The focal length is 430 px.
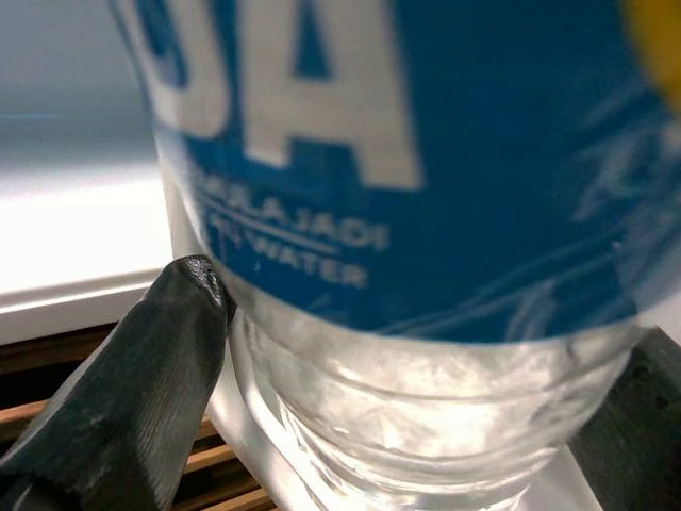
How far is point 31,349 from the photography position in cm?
20.8

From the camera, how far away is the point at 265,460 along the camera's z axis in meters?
0.117

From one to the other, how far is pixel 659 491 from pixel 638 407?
12mm

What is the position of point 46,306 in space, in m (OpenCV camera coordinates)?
(-0.140, 0.028, 0.201)

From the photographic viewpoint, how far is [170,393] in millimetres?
68

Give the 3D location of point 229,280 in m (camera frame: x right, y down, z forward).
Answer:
(-0.024, 0.007, 0.090)

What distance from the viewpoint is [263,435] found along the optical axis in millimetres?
111

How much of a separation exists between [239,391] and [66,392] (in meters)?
0.048

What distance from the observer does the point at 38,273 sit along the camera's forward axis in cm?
19.5

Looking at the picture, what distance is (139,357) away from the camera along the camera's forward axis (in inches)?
2.45

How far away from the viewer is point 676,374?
65mm

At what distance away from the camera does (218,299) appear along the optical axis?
84mm

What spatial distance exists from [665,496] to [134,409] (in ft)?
0.265
